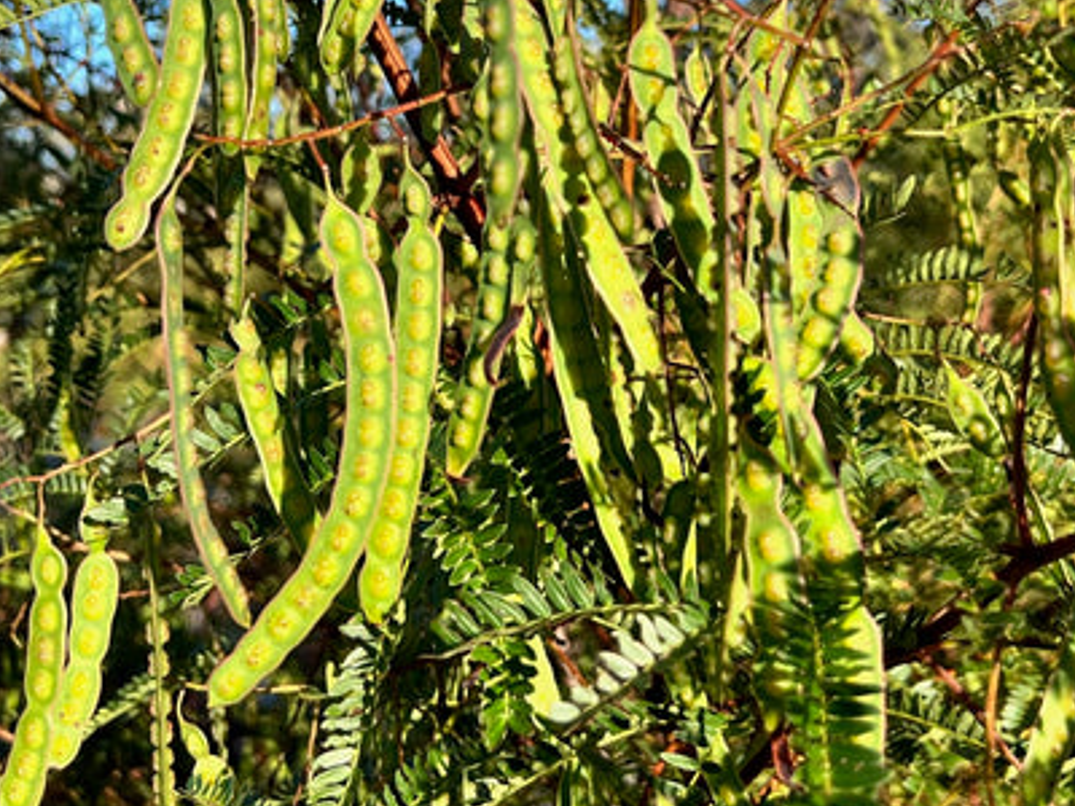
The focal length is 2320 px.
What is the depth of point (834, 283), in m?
0.574
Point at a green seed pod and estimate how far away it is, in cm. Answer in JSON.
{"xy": [350, 476], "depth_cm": 52.8}
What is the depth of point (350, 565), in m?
0.531
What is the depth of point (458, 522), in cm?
62.0
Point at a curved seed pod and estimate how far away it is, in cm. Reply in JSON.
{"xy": [495, 138], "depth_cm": 53.7}
